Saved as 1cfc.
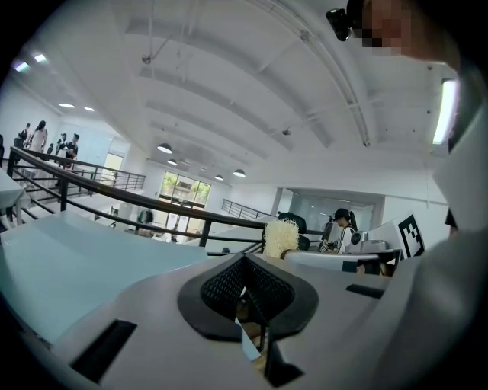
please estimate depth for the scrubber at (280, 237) 0.12 m.
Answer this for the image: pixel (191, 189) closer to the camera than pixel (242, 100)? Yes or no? No.
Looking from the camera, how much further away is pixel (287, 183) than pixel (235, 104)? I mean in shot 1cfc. 1.37 m.
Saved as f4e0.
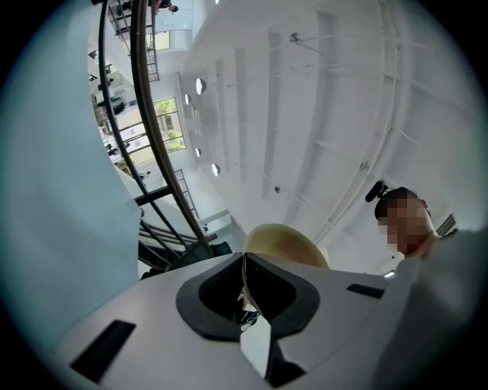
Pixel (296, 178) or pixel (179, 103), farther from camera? Pixel (179, 103).
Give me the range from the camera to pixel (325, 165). 2.19 m.
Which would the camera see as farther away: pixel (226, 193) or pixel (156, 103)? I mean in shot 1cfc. Pixel (226, 193).
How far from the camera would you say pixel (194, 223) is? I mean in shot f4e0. 1.04 m.
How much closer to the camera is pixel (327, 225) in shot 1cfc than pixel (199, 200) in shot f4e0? 2.63 m.
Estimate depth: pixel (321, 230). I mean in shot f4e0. 2.53 m.
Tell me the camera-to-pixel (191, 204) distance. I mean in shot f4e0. 5.03 m.
